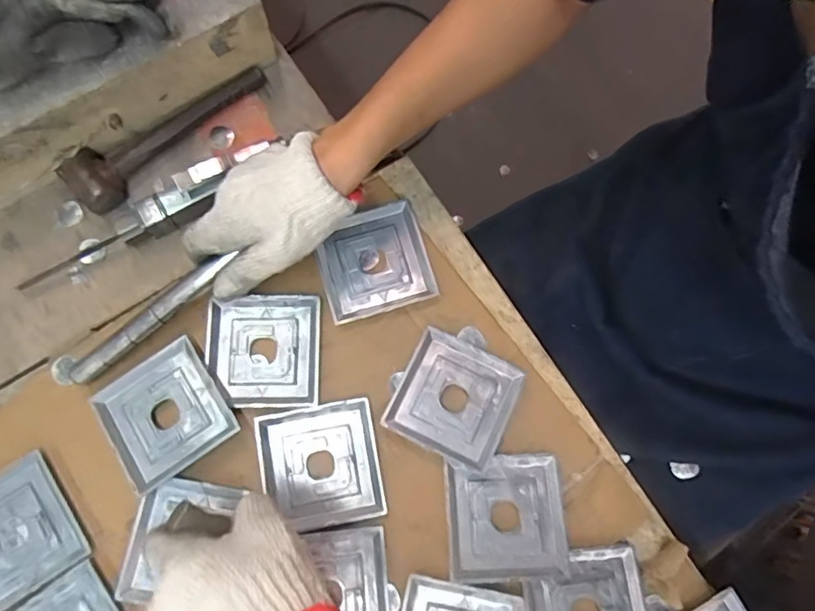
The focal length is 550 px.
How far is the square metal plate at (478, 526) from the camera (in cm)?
42.0
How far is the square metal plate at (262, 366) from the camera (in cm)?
44.1
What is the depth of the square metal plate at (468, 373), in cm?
44.0
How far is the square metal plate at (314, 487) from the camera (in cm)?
42.7
